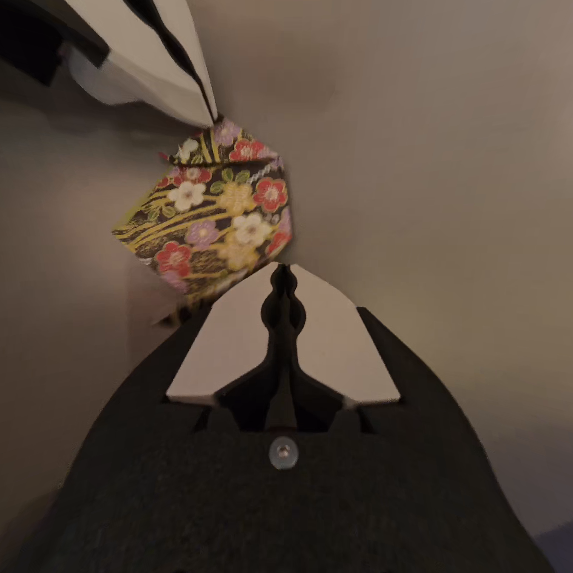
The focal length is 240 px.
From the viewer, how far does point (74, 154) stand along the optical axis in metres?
0.152

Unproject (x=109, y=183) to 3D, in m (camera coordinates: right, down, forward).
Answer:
(-0.111, -0.065, 0.151)

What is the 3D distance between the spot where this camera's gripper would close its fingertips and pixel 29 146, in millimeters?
180

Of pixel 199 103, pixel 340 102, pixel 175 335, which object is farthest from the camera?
pixel 340 102

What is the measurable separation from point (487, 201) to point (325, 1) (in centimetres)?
17.0

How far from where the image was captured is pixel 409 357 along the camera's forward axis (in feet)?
0.246

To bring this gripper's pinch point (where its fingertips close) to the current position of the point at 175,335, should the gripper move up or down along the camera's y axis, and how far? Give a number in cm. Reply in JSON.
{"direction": "down", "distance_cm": 2.7}

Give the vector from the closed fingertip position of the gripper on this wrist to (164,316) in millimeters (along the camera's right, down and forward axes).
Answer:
(-73, 29, 2)

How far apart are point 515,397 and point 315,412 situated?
14.7cm

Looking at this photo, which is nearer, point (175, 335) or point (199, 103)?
point (175, 335)

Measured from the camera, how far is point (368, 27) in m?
0.160

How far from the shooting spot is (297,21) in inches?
6.30

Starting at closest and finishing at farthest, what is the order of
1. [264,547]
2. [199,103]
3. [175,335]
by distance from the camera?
1. [264,547]
2. [175,335]
3. [199,103]

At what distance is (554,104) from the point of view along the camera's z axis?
0.511 feet

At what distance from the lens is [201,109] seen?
0.137 meters

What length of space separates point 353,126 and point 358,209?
5.5 centimetres

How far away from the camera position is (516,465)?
0.139m

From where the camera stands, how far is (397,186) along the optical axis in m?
0.152

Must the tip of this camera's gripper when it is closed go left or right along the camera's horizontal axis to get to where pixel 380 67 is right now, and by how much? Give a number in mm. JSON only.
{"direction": "right", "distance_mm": 62}

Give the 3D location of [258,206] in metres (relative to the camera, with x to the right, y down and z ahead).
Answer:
(-0.017, -0.050, 0.148)

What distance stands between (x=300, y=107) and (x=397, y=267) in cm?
12.1

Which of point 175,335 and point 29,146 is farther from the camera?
point 29,146

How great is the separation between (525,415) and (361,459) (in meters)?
0.161

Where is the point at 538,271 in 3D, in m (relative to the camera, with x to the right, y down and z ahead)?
(0.156, -0.009, 0.148)

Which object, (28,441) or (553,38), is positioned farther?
(553,38)

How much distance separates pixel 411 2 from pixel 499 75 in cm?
7.6

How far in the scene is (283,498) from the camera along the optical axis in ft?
0.141
